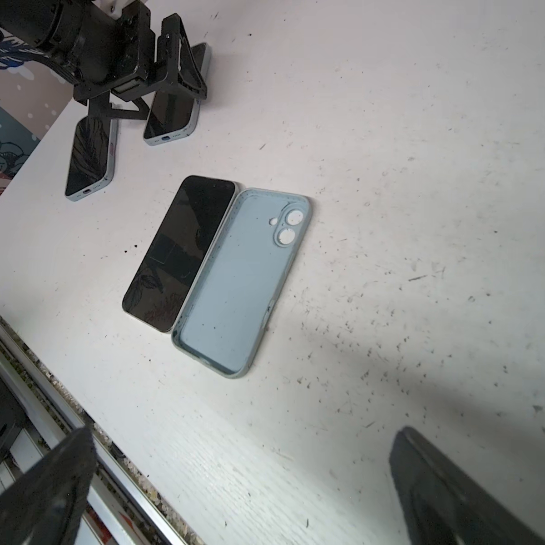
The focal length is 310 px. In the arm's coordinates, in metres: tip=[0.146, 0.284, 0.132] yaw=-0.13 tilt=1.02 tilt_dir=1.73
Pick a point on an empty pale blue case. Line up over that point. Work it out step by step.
Empty pale blue case: at (244, 283)
Where the gripper would land: (321, 441)
Error right in the picture: about -0.050 m
Error up in the picture: about 0.109 m
Picture right, in the arm's axes = (cos(yaw), sin(yaw)) = (cos(-0.13), sin(-0.13)) = (0.992, -0.130)
Picture up, in the arm's axes = (-sin(yaw), cos(yaw)) = (0.130, 0.992)
Move = error right * picture right + error up * picture up = -0.050 * (0.992, -0.130) + 0.109 * (0.130, 0.992) = (-0.035, 0.115) m
Target = tip + move = (0.146, 0.284) + (-0.035, 0.115) = (0.111, 0.399) m
Length of the move = sqrt((-0.035)^2 + 0.115^2) = 0.120 m
Lined up before moving (within 0.02 m)? 0.120 >= 0.02, so no
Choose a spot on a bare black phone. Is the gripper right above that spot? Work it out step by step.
Bare black phone: at (183, 251)
Where the gripper would land: (321, 441)
Error right in the picture: about -0.108 m
Error up in the picture: about 0.148 m
Picture right, in the arm's axes = (cos(yaw), sin(yaw)) = (cos(-0.13), sin(-0.13)) = (0.992, -0.130)
Picture up, in the arm's axes = (-sin(yaw), cos(yaw)) = (0.130, 0.992)
Move = error right * picture right + error up * picture up = -0.108 * (0.992, -0.130) + 0.148 * (0.130, 0.992) = (-0.088, 0.161) m
Target = tip + move = (0.146, 0.284) + (-0.088, 0.161) = (0.058, 0.445) m
Length of the move = sqrt((-0.088)^2 + 0.161^2) = 0.183 m
Lined up (within 0.02 m)? 0.183 >= 0.02, so no
